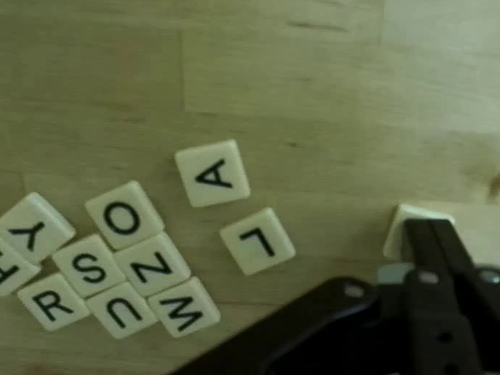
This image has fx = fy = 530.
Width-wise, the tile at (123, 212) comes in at 0.8 inches.
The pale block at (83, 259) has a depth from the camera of 6.8 inches.
